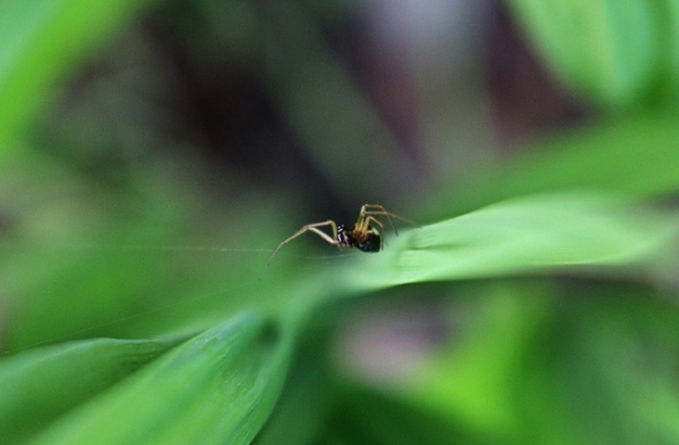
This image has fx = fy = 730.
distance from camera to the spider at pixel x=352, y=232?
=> The depth of the spider at pixel x=352, y=232 is 5.9 cm.
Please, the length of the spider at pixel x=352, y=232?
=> Taking its longest dimension, the spider at pixel x=352, y=232 measures about 1.2 cm.
